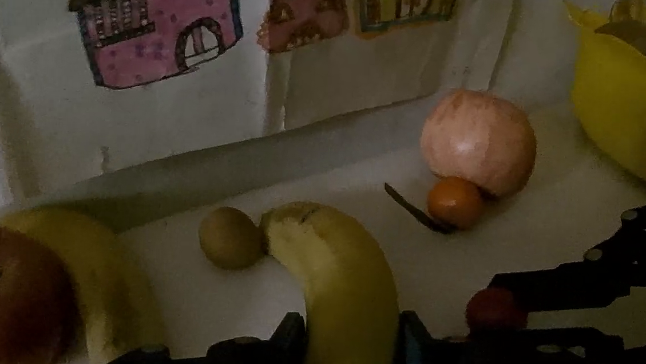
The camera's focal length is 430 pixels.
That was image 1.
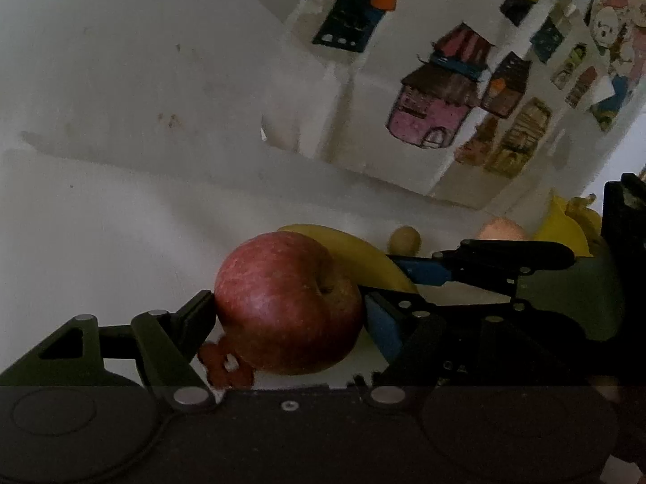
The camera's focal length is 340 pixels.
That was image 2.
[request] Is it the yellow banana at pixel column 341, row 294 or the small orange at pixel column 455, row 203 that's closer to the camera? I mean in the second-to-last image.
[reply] That would be the yellow banana.
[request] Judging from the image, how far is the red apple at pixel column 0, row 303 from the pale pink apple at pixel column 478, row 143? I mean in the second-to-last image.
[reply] I get 9.1 in.
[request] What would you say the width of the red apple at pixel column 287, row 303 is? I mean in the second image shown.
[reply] That'd be about 2.3 in.
